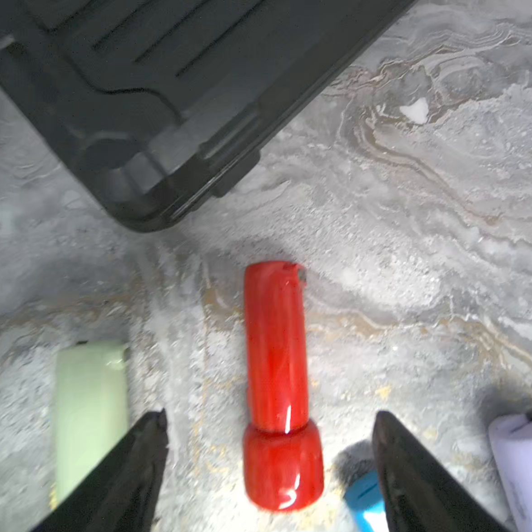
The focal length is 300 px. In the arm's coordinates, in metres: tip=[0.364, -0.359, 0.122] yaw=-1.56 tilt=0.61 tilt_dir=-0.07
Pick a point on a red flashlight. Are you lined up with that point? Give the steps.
Red flashlight: at (276, 369)
Spot straight below the gripper: (262, 375)
Gap right in the picture ≈ 0.008 m
Gap up in the picture ≈ 0.004 m
Picture right, in the arm's axes = (cos(yaw), sin(yaw)) = (cos(-1.56), sin(-1.56)) = (0.011, -1.000)
Picture up, in the arm's axes = (-sin(yaw), cos(yaw)) = (1.000, 0.011)
Move = gap right × picture right + gap up × picture up = 0.008 × (0.011, -1.000) + 0.004 × (1.000, 0.011) = (0.004, -0.008) m
Goal = tip + move = (0.364, -0.359) + (0.004, -0.008) = (0.368, -0.367) m
Distance to move = √(0.004² + (-0.008)²) = 0.009 m
Lined up (within 0.02 m)? 0.009 < 0.02, so yes
